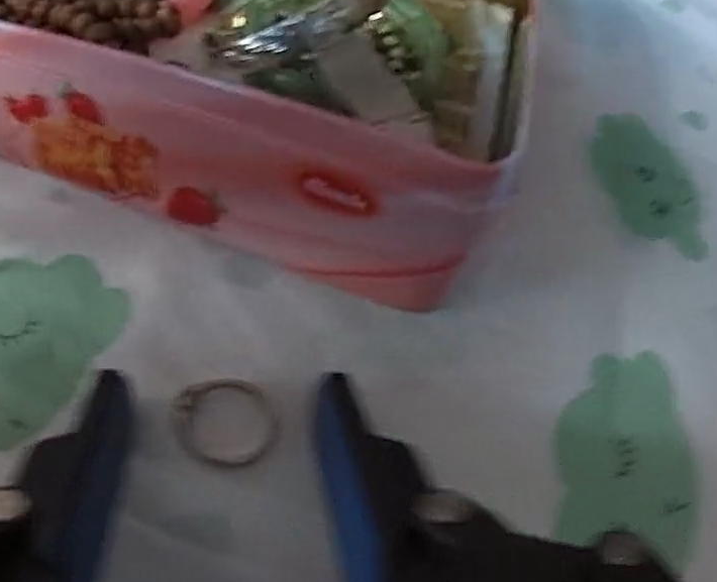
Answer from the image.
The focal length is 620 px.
Is pixel (354, 454) nearer to the point the photo was taken from than pixel (490, 553)?
(A) Yes
(B) No
B
is pixel (638, 532) more distant from the lens than pixel (641, 208)
(A) Yes
(B) No
B
Tell me how far into the scene pixel (267, 370) sits, measured from the camera.
(A) 3.7 centimetres
(B) 13.2 centimetres
(C) 6.9 centimetres
B
How far from pixel (267, 370) is pixel (638, 532)?
(A) 9.4 centimetres
(B) 17.9 centimetres
A
Which object lies further away from the lens, pixel (81, 175) or pixel (632, 34)?
(A) pixel (81, 175)
(B) pixel (632, 34)
B
Tell me how far it is between pixel (641, 208) and pixel (354, 454).
(A) 3.5 centimetres
(B) 6.9 centimetres
(C) 1.8 centimetres
(D) 13.6 centimetres
D
Estimate, in the real 3D scene, the distance from pixel (81, 175) to pixel (490, 553).
(A) 12.7 centimetres
(B) 19.4 centimetres
A
